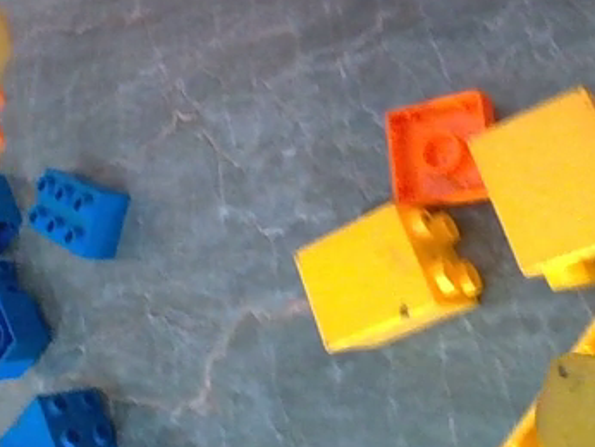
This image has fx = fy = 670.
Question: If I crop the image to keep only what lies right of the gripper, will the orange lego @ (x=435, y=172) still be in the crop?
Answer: yes

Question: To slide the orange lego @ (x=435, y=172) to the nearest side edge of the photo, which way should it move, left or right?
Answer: right

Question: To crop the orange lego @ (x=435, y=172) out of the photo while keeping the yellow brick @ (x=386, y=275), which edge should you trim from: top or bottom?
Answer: top

